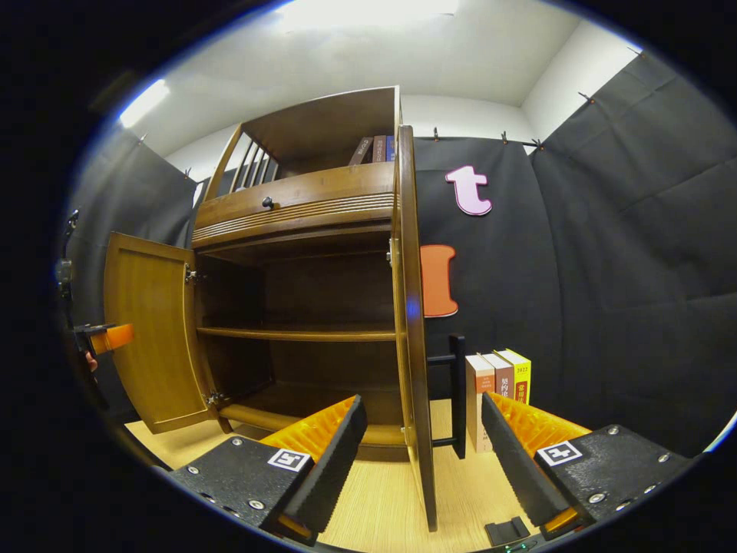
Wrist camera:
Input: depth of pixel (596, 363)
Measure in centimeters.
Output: Approximately 60.3 centimetres
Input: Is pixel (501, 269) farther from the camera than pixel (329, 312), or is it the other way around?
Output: Pixel (501, 269)
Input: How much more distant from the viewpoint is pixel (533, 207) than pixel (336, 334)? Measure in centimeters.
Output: Approximately 50.7 centimetres
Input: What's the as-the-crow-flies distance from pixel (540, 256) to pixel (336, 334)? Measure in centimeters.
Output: Approximately 99.7 centimetres
